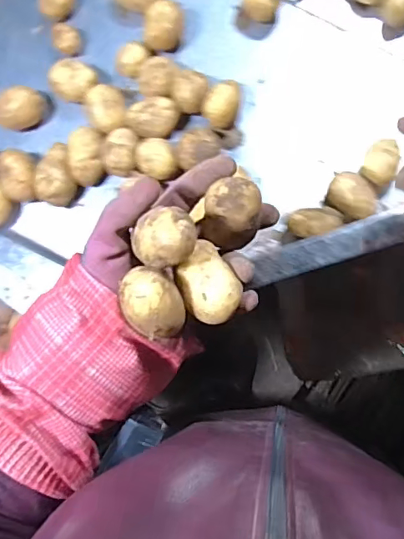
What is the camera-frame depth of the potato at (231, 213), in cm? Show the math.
Edge pixels: (231, 175), (231, 250)
Physical size across the view ≈ 5.3 cm
Size in the image = 250 - 175 = 75 px
Focal length ≈ 490 px
Depth = focal length * physical size / size in the image = 490 * 5.3 / 75 = 34.6 cm
